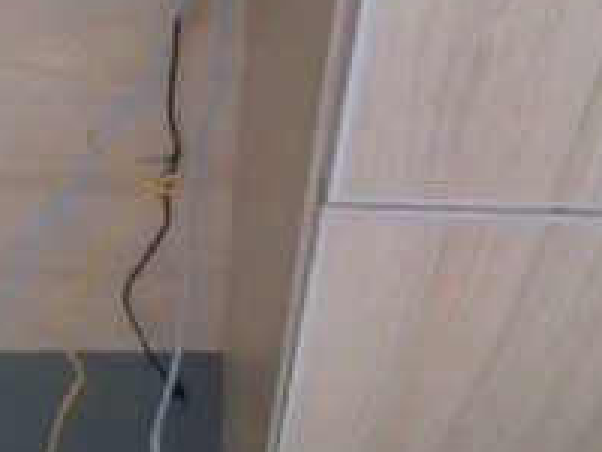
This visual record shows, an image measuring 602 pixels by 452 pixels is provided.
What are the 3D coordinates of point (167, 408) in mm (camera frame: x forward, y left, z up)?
(1221, 166, -225)

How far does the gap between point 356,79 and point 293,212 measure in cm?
10.5

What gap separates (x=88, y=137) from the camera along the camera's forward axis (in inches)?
39.43

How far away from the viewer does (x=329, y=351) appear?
496 millimetres

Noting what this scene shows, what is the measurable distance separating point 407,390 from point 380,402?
1.8 centimetres

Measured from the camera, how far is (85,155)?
40.13 inches

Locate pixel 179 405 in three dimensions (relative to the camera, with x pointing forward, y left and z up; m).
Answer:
(1.225, 0.152, -0.222)

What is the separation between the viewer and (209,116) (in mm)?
980

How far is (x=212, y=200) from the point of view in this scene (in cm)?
107.1

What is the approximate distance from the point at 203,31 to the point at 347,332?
48.9cm

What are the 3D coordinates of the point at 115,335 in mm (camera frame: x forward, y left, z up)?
(1253, 236, -140)

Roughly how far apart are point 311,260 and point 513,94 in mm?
121

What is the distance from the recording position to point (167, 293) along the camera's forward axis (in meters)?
1.186

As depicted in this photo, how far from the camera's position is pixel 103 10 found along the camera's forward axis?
2.915ft

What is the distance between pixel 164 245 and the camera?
1123 millimetres

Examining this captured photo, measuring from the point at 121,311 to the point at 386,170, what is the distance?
2.856 ft

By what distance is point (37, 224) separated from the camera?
1096 millimetres

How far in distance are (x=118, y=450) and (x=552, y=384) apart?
2.490ft
